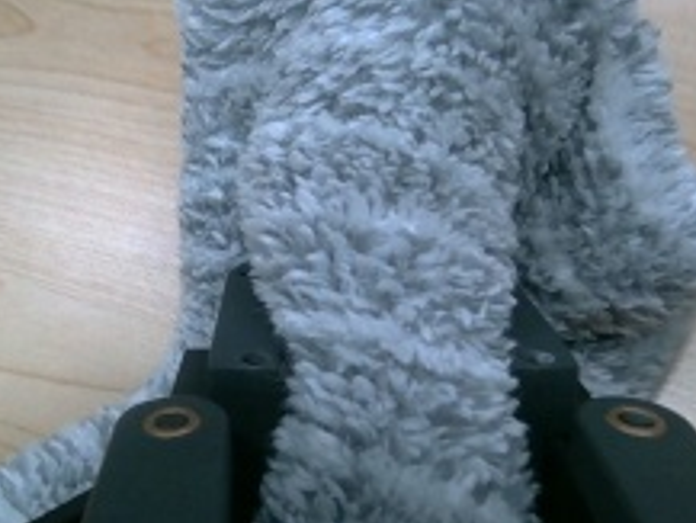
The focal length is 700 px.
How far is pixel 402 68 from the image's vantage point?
0.258 ft

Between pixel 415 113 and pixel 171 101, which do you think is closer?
pixel 415 113

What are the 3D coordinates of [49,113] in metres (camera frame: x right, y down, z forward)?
(-0.065, -0.032, 0.148)

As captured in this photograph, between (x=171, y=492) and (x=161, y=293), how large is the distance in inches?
2.96

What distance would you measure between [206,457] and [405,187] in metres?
0.04

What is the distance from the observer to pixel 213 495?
60 millimetres

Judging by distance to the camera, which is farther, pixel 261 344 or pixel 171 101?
pixel 171 101

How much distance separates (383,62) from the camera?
79 millimetres

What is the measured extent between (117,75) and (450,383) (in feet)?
0.36

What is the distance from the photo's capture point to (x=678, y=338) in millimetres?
109

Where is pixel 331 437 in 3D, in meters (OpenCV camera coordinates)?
(-0.002, 0.019, 0.074)

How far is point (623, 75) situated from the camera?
9.0cm

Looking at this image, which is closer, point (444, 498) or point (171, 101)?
point (444, 498)

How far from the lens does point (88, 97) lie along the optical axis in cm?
14.8

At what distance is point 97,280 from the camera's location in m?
0.13

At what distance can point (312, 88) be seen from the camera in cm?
8.0

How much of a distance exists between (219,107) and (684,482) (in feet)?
0.23

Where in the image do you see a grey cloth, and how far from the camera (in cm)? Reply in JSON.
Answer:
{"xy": [431, 181], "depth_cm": 7.8}
